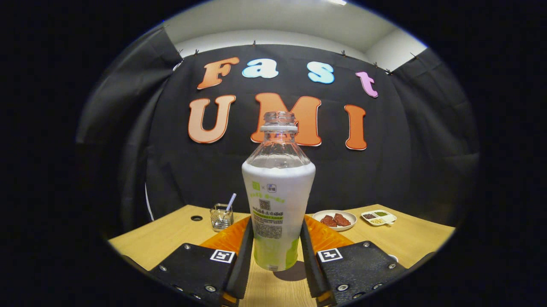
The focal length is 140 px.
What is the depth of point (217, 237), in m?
0.093
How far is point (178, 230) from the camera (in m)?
0.333
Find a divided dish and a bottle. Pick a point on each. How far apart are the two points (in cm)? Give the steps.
Divided dish: pixel (379, 217), depth: about 46.2 cm
Bottle: pixel (278, 204), depth: about 9.6 cm
Difference in the image plane: about 54.6 cm
Depth difference = 46.2 - 9.6 = 36.6 cm
Distance = sqrt(difference in the image plane^2 + depth difference^2) = sqrt(54.6^2 + 36.6^2) = 65.7 cm
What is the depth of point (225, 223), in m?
0.417
